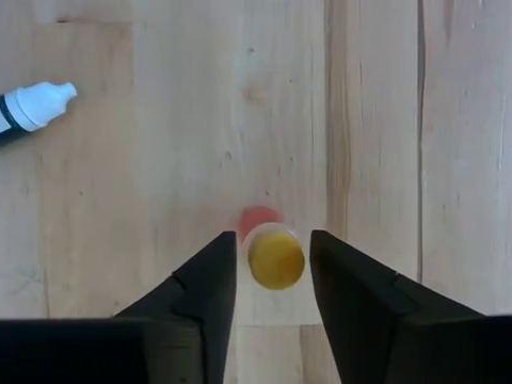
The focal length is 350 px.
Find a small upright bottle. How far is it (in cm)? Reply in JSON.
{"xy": [276, 259], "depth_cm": 9.9}
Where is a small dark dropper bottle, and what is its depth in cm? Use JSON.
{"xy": [10, 111], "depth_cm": 14.0}
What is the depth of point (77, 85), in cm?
15.8
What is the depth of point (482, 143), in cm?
16.4
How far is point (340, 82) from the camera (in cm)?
16.1
